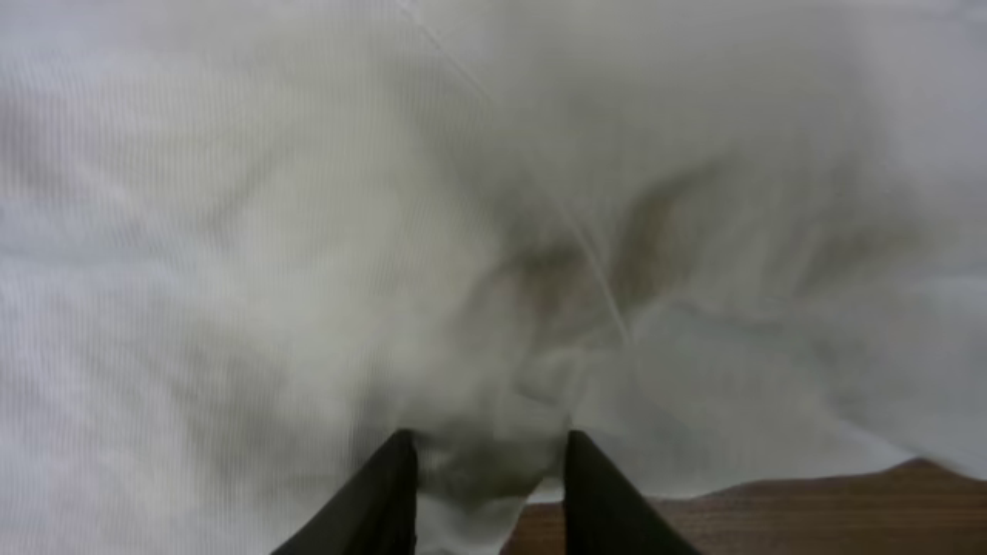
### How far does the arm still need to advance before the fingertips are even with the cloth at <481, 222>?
approximately 1.6cm

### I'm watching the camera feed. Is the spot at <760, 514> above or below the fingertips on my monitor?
below

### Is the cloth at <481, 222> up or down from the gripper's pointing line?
up

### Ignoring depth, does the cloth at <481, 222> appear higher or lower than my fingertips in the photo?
higher

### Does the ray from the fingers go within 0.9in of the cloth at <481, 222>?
no

